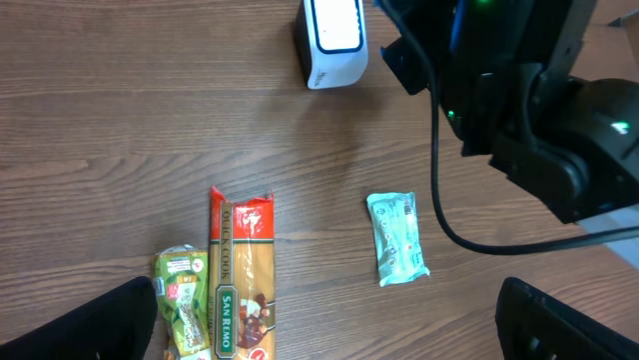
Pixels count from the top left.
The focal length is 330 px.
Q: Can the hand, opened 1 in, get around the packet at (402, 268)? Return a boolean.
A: False
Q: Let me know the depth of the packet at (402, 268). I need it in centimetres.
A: 47.2 cm.
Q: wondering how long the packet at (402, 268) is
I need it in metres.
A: 0.133 m.
